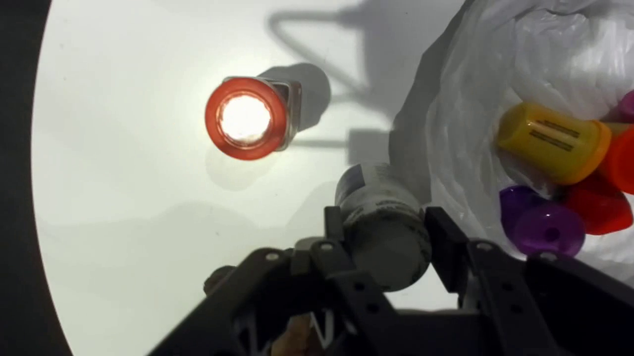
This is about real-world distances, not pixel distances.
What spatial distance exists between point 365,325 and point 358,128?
0.753 ft

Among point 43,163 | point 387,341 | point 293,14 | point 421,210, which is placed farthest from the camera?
point 43,163

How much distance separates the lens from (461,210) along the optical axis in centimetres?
24.2

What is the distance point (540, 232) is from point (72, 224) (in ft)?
1.269

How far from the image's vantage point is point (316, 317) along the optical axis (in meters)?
0.122

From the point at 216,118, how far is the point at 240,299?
118 millimetres

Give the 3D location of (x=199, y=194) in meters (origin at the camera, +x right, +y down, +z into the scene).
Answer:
(-0.105, 0.012, 0.318)

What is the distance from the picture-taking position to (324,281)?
0.349ft

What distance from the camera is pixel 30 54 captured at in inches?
11.45

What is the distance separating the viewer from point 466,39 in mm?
229

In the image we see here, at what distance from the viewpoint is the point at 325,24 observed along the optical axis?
27.7cm

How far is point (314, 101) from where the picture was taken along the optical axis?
0.293 meters

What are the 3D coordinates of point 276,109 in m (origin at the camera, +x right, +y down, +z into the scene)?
(-0.022, -0.037, 0.189)

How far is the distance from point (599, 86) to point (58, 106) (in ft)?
1.414

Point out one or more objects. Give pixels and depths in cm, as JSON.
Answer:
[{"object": "yellow tub", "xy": [550, 141], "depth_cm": 25.2}]

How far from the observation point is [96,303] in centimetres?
35.4

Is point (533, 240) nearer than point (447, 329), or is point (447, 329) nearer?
point (447, 329)

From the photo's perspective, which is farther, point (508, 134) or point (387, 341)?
point (508, 134)
